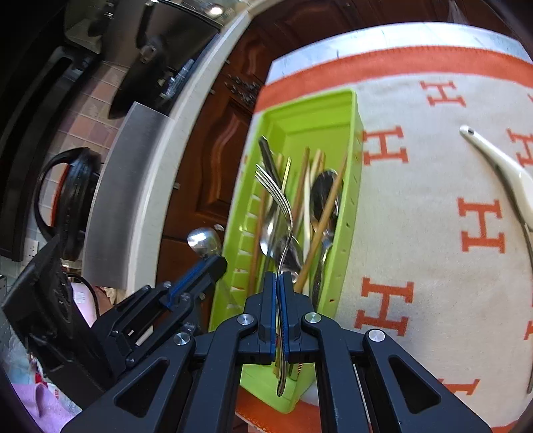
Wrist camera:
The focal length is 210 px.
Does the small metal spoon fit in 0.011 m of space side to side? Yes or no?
No
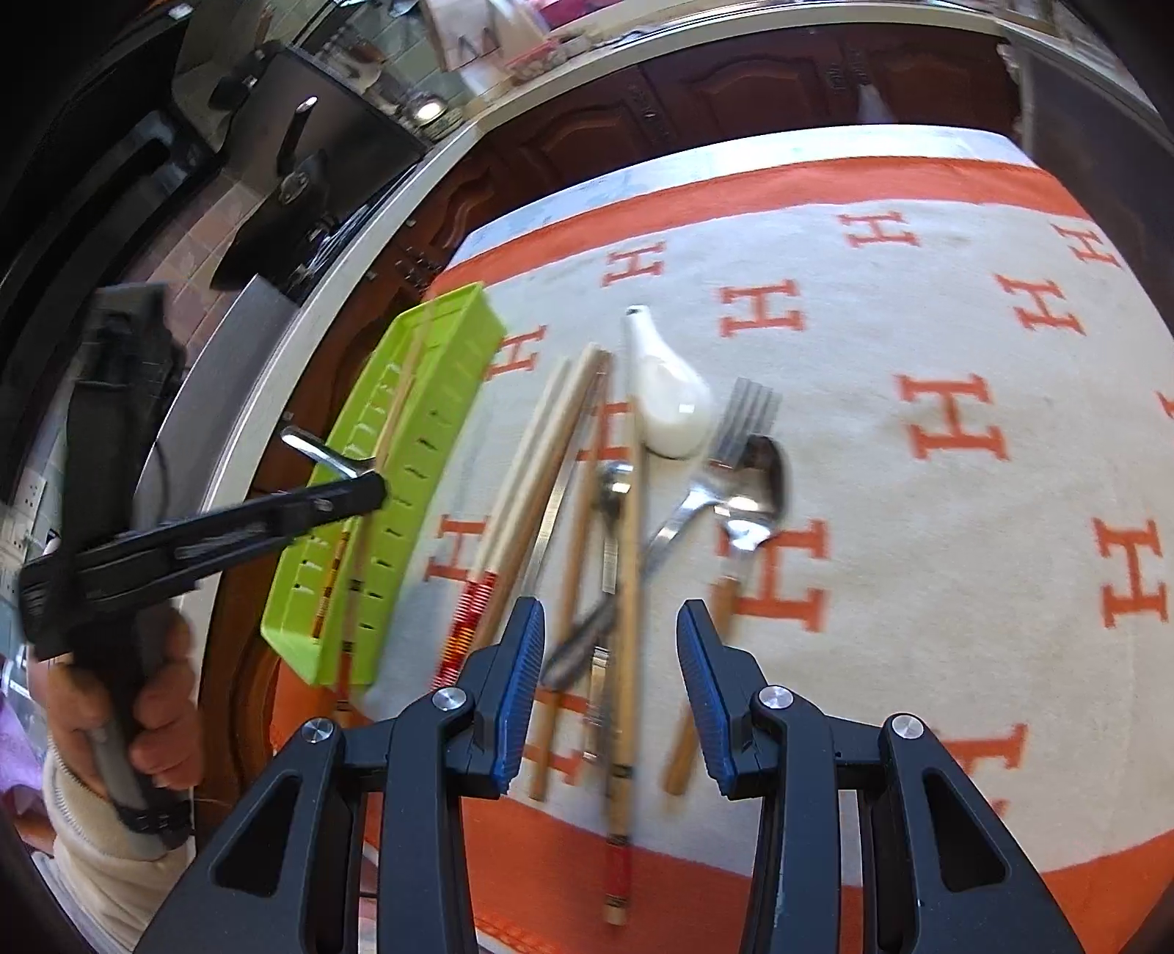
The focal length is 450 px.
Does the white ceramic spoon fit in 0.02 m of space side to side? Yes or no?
No
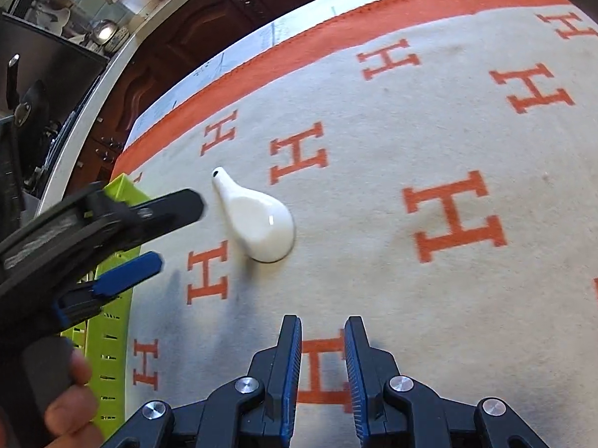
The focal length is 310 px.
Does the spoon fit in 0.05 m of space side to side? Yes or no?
Yes
